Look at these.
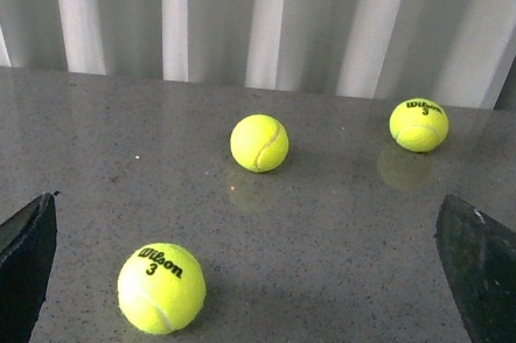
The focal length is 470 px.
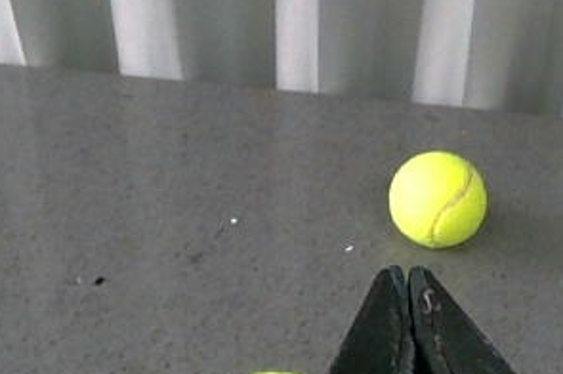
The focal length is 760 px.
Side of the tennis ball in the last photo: right.
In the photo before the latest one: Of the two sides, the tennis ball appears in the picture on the left.
